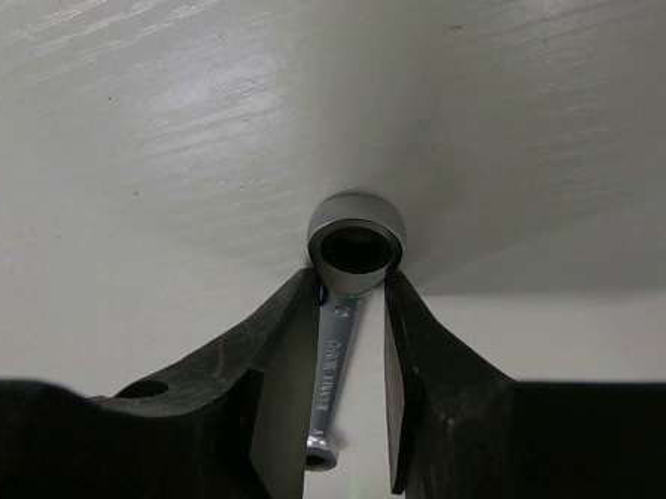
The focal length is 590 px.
If I'm looking through this camera, how far away is the point at column 203, row 221? I need it in centimeters. 14.2
If I'm looking through this camera, how far away is the point at column 516, row 198? I need it in centimeters. 12.7
If I'm looking through this camera, how far away is the point at column 404, row 52? I need it in centimeters. 10.4
If I'm looking through this camera, how far away is the point at column 78, row 43? I need it in centimeters. 11.0
If I'm looking through this camera, how far away is the point at column 155, row 437? I need it in centimeters. 5.7
If I'm looking through this camera, how far away is the point at column 181, row 312? I need it in centimeters. 17.1
Give me the depth of the point at column 218, row 361. I need it in centimeters. 9.2
